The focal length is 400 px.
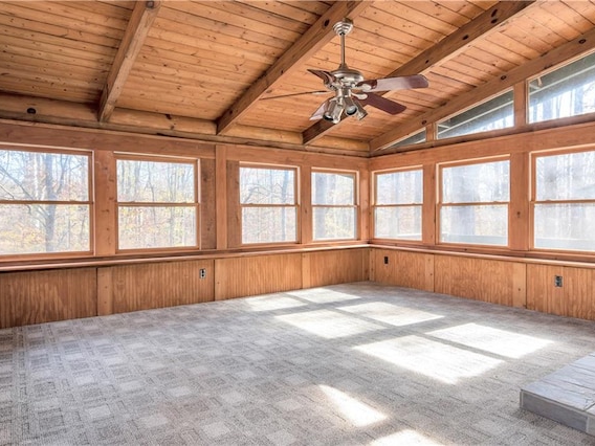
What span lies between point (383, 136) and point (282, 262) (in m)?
3.03

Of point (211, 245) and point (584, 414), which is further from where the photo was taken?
point (211, 245)

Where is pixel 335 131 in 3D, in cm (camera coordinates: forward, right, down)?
(701, 67, -161)

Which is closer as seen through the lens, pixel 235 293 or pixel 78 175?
pixel 78 175

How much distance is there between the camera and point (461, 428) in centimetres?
242

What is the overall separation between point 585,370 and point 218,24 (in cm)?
432

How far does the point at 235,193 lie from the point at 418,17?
3395 mm

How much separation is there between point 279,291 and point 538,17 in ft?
16.3

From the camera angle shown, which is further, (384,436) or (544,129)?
(544,129)

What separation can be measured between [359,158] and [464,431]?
18.9ft

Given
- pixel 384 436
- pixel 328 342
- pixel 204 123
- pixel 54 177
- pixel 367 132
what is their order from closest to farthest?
pixel 384 436
pixel 328 342
pixel 54 177
pixel 204 123
pixel 367 132

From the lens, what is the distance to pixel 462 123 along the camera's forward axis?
6.29m

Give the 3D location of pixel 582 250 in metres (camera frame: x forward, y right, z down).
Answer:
(5.06, 3.53, 0.34)

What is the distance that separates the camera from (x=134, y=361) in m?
3.46

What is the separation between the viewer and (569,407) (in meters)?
2.47

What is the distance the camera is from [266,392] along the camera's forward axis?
2890 millimetres

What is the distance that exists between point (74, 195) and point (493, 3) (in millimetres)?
5265

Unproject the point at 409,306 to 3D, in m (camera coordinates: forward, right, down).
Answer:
(5.58, 1.55, 1.16)

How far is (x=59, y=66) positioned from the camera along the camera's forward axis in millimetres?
4180

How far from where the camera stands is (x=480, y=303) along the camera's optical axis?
5829mm

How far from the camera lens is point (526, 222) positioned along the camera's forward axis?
555cm

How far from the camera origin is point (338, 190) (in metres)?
7.42

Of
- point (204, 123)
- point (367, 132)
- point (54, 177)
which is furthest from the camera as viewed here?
point (367, 132)
